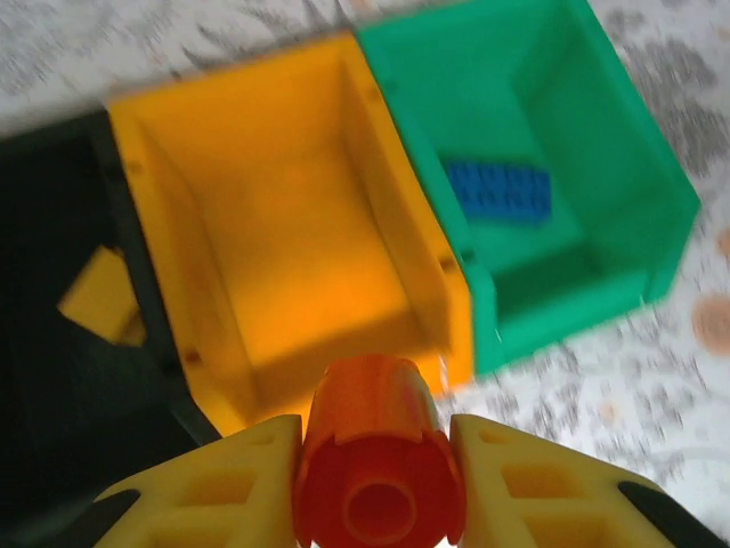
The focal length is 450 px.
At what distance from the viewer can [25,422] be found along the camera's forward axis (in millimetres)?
236

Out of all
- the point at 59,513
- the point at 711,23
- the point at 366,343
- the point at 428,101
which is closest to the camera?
the point at 59,513

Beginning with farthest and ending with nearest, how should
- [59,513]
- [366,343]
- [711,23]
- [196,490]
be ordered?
[711,23] → [366,343] → [59,513] → [196,490]

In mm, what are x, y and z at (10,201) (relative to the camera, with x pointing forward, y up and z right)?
(222, 37, -181)

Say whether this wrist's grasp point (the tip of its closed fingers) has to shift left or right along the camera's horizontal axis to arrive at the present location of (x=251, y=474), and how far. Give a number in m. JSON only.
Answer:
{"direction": "left", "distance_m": 0.020}

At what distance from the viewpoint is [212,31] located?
11.77 inches

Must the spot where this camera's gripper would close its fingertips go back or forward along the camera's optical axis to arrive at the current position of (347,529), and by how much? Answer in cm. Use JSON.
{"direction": "back", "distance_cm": 1.9}

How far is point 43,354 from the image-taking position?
0.247 m

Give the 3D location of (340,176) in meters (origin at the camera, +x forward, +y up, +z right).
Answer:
(0.277, 0.061, -0.018)

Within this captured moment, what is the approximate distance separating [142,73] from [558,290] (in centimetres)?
30.2

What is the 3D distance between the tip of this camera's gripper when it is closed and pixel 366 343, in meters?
0.164

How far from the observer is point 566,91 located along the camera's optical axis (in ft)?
0.823

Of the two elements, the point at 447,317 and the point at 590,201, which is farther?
the point at 590,201

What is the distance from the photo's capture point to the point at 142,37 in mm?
295

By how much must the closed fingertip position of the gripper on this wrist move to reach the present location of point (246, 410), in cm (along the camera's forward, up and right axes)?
(11.4, -2.9, -5.9)

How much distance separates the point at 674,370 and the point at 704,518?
8.3 centimetres

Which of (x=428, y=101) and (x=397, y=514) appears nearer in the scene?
(x=397, y=514)

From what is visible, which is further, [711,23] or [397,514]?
[711,23]

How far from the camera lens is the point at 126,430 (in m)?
0.241

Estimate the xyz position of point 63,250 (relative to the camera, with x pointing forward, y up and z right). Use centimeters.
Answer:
(26.0, 1.4, -18.0)

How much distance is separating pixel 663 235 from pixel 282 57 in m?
0.207

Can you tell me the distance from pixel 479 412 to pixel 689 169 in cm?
21.9

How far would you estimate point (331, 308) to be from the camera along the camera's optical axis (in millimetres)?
261

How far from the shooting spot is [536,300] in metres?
0.270

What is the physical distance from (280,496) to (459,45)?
0.243 meters

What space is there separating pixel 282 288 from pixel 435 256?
106mm

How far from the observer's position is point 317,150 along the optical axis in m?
0.278
